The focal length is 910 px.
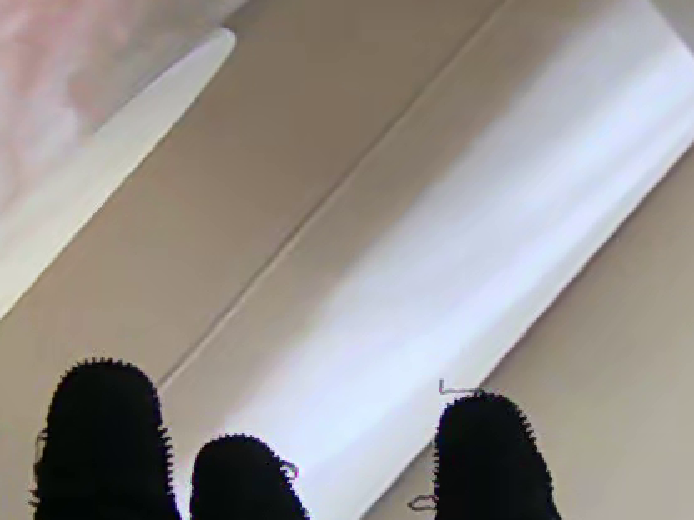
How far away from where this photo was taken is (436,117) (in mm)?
316

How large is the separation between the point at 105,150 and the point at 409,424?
0.147 metres

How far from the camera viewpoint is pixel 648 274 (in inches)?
11.44

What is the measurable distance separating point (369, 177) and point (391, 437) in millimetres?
87

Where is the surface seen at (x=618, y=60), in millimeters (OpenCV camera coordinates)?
(90, -65, 319)

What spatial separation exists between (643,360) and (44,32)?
206 millimetres

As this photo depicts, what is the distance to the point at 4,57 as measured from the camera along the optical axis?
0.273m

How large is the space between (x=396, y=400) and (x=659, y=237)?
0.098 m

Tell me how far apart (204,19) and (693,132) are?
0.560 ft

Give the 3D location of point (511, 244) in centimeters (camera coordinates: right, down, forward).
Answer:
(5.2, -0.4, 29.8)

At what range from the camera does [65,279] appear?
308 millimetres

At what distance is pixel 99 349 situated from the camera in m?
0.291

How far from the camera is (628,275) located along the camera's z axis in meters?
0.290

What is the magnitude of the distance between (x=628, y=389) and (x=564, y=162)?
0.257ft

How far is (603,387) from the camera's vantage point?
27.7cm

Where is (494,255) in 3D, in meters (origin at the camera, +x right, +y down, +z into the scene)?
(0.047, 0.000, 0.296)

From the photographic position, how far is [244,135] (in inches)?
12.65

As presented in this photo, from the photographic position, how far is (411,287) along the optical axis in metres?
0.291
